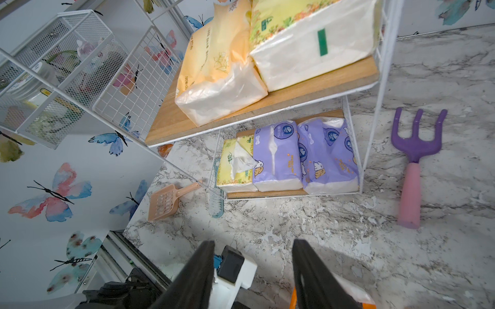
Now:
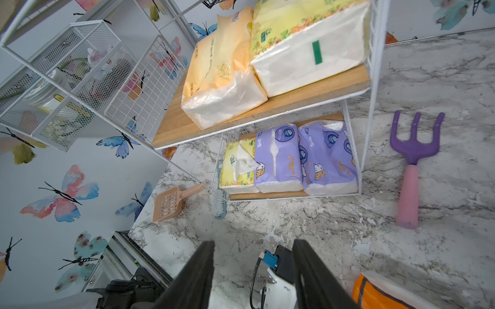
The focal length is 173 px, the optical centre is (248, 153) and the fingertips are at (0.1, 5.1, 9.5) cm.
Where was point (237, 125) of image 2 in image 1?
[234, 122]
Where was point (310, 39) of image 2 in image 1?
[316, 27]
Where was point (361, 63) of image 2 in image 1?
[369, 54]
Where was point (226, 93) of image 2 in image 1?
[223, 87]
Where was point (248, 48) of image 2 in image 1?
[247, 37]
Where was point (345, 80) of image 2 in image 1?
[351, 73]
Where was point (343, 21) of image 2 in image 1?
[352, 7]
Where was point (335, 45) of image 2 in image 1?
[342, 35]
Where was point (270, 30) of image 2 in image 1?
[271, 18]
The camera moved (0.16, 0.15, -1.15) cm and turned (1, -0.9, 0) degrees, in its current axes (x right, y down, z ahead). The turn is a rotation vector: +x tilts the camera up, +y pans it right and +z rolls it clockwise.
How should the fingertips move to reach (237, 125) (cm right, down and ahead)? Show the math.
In image 1: (234, 122)
Lens distortion: small
With the camera's turn undone = (234, 122) rotated by (-1, 0.9, 0) degrees = (237, 125)
Shift in x = 237 - 237 = 0 px, too small to triangulate
Depth by eye: about 21.3 cm
Right of the camera: about -1.4 cm
Down from the camera: about -3.2 cm
Offset = (right, down, depth) - fingertips = (-1.4, -3.2, 21.3) - (0.1, 5.1, 9.5) = (-1.5, -8.3, 11.8) cm
Between the fingers? no
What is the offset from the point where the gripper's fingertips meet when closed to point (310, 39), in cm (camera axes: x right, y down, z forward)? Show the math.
In image 1: (316, 27)
Lens distortion: small
With the camera's turn undone = (316, 27) rotated by (-1, 0.9, 0) degrees = (318, 31)
Shift in x = 318 - 310 = 8 px, too small to triangulate
Depth by eye: about 13.7 cm
Right of the camera: about 4.9 cm
Down from the camera: about -8.5 cm
Offset = (right, down, depth) - fingertips = (4.9, -8.5, 13.7) - (0.1, 5.1, 9.5) = (4.8, -13.6, 4.2) cm
Between the fingers? no
